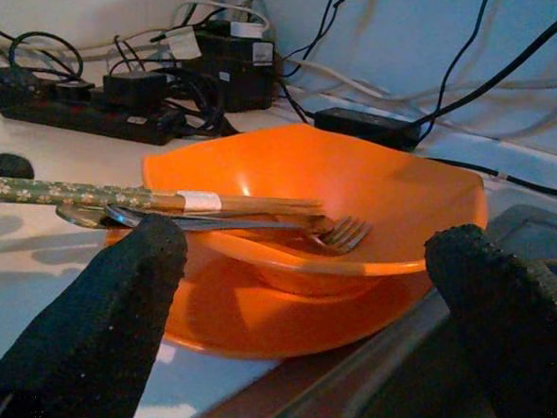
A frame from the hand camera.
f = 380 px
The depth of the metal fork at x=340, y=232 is 10.7 inches.
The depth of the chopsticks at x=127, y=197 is 6.3 inches.
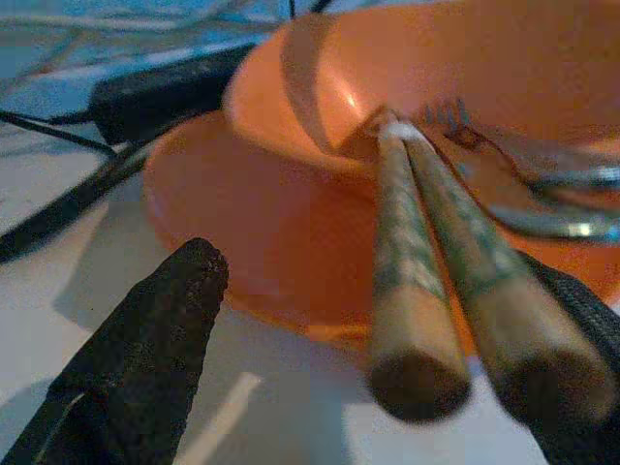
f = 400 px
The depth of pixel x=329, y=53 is 8.5 inches.
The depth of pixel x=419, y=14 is 8.5 inches.
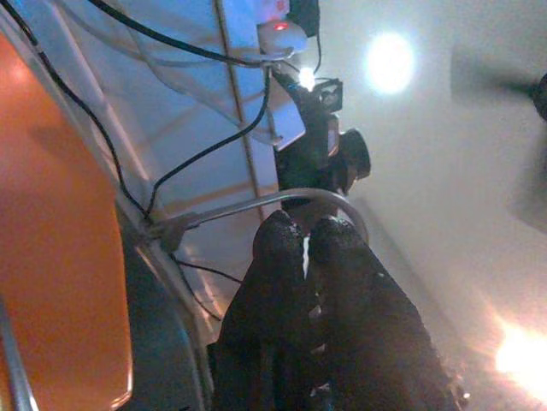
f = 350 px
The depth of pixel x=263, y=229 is 3.3 inches.
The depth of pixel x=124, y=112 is 17.6 inches.
